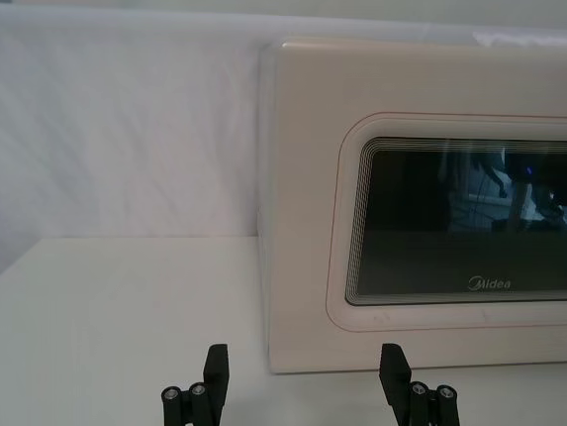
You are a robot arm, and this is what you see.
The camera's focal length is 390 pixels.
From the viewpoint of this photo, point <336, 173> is 24.4 cm away.
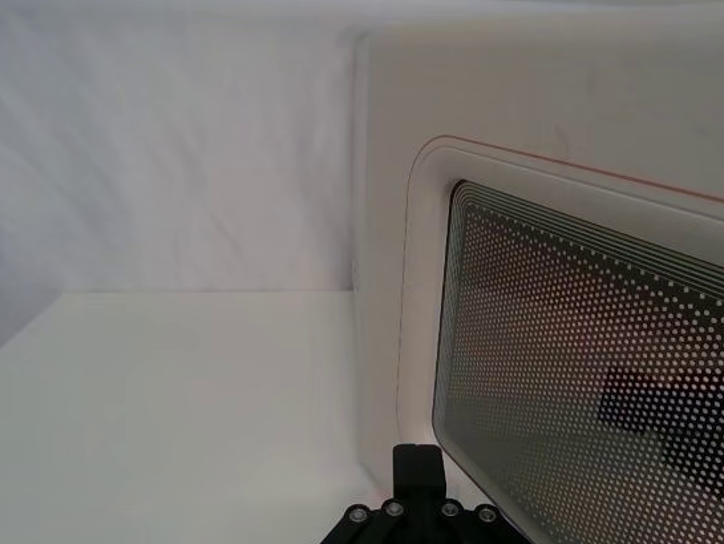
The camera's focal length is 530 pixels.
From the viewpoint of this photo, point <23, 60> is 47.4 cm away.
